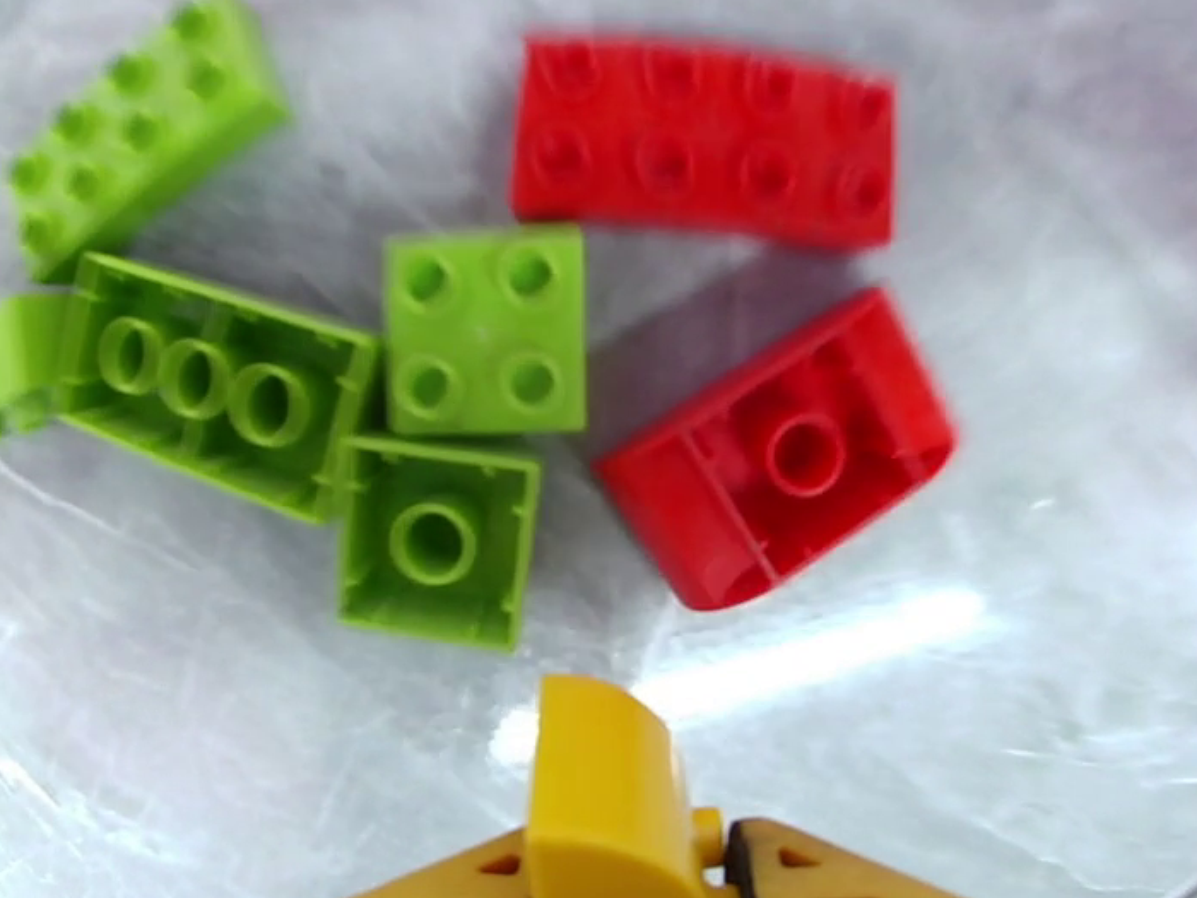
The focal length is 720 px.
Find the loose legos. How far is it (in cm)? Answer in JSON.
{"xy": [488, 327], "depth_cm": 10.7}
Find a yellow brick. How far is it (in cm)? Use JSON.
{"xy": [604, 787], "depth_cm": 6.9}
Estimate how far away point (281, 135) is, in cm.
11.3
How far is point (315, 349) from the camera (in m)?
0.109
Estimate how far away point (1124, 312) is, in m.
0.137
